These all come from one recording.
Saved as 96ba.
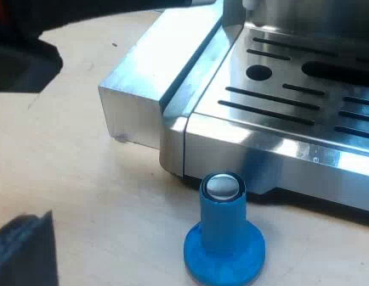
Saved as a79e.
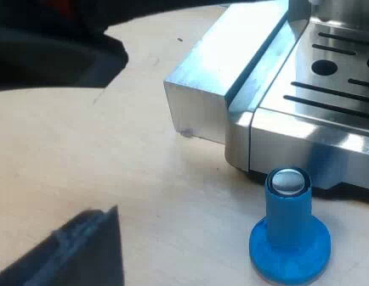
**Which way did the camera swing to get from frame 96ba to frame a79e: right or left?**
left

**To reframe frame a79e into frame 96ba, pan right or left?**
right

